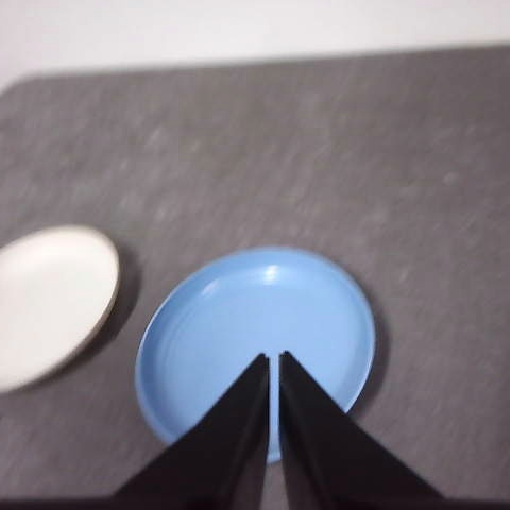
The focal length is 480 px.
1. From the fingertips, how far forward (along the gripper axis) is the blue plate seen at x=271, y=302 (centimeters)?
Roughly 28.8 centimeters ahead of the tips.
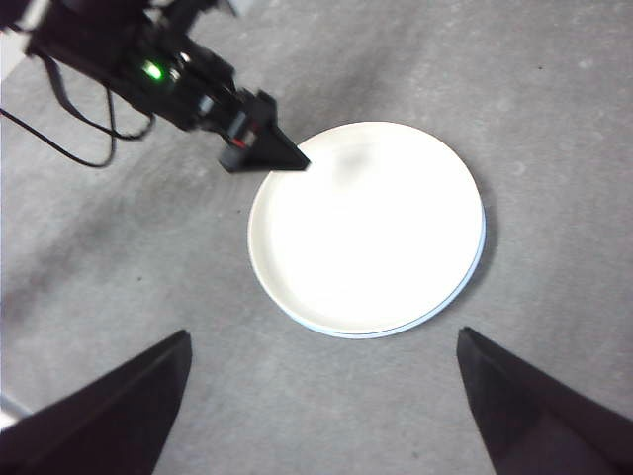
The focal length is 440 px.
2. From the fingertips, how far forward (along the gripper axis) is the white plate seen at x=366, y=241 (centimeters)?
Roughly 27.3 centimeters ahead of the tips.
